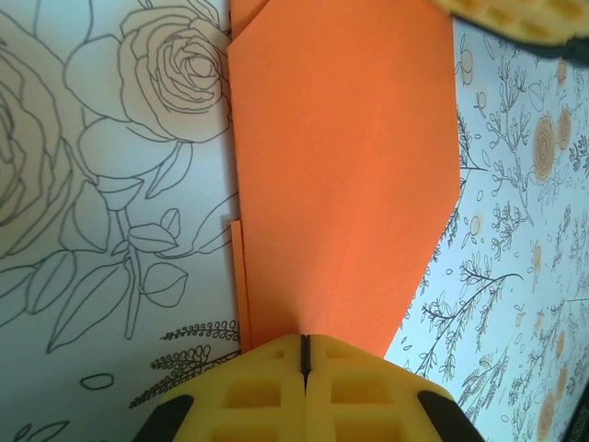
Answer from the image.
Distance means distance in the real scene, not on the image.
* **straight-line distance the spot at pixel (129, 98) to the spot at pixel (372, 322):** 9.2 cm
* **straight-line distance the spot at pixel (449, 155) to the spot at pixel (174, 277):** 11.3 cm
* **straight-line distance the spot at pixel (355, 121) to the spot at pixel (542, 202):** 18.0 cm
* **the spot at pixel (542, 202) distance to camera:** 21.9 cm
